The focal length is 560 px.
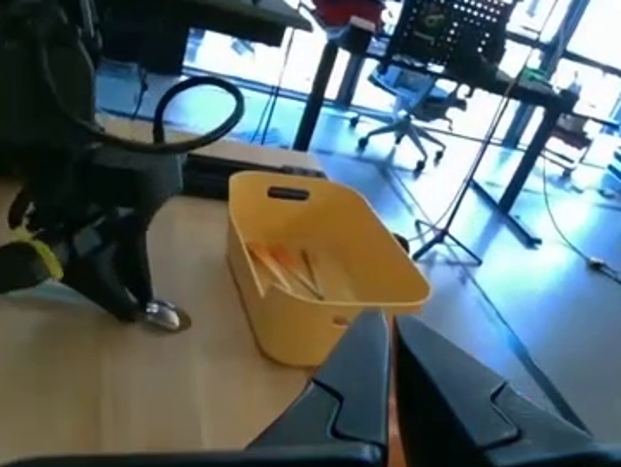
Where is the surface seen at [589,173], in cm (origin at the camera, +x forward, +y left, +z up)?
(436.7, -226.7, 48.8)

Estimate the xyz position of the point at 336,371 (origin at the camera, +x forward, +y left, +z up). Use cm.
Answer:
(7.6, -0.4, -1.9)

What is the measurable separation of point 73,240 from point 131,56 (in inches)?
128.26

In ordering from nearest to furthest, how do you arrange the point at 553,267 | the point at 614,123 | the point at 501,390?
the point at 501,390 < the point at 553,267 < the point at 614,123

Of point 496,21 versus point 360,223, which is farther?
point 496,21

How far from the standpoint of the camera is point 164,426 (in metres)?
0.375

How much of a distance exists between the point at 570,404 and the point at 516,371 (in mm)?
213

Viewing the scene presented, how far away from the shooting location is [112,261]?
42.2cm

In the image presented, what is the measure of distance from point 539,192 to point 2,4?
393.2cm

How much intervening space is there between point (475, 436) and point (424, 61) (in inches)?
94.12

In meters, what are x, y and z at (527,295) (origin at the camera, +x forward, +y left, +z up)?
(2.554, -1.024, -0.292)

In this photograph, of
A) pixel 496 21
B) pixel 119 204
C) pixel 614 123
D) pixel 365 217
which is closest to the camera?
pixel 119 204

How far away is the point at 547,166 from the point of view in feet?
13.386

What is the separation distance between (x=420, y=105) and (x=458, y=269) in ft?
4.055

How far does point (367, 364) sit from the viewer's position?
0.258 feet

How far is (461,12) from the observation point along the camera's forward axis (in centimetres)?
219.2

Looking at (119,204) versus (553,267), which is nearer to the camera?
(119,204)

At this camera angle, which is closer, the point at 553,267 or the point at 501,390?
the point at 501,390

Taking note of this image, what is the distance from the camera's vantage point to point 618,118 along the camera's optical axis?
14.691 feet

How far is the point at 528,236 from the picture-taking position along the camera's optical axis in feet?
10.223

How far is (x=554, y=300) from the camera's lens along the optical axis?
2.594 m

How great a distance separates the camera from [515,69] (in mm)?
2534

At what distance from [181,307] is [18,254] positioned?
0.154 m
